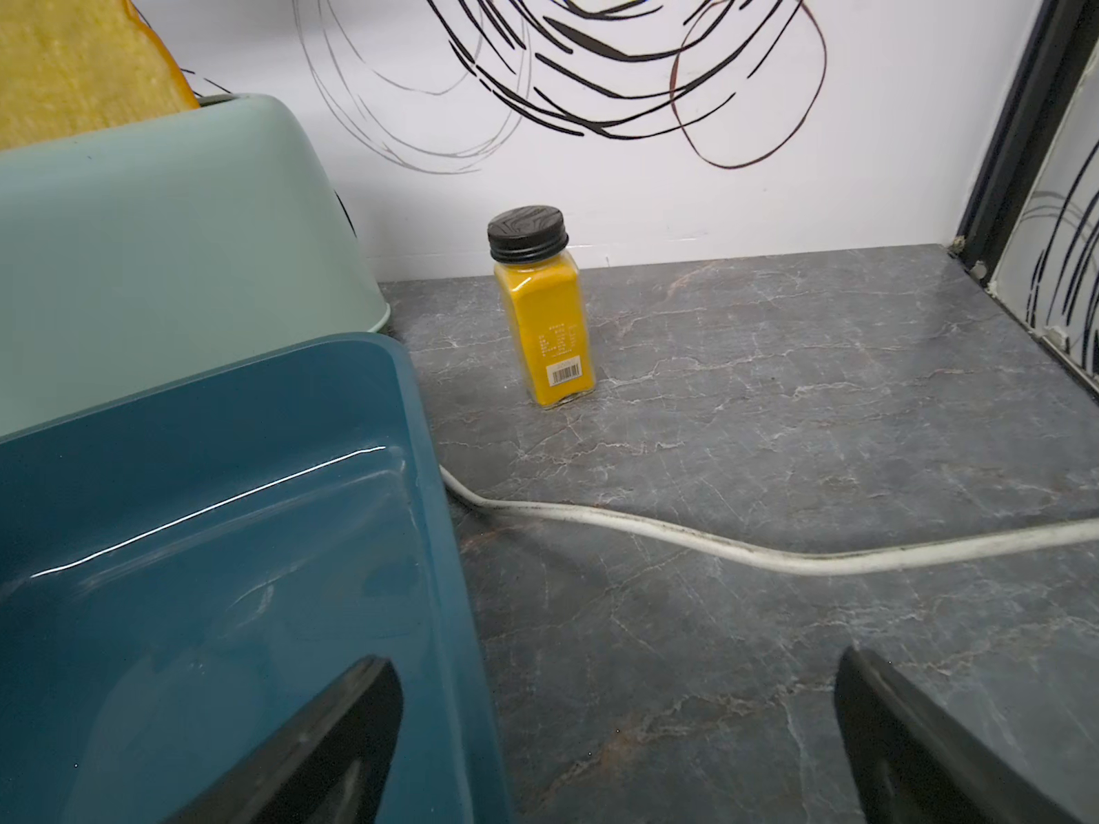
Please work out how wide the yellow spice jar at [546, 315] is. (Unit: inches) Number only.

1.7

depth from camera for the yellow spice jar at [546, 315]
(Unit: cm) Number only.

26.4

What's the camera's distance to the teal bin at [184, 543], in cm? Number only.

24.7

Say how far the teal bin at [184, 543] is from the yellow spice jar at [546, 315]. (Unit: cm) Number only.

22.4

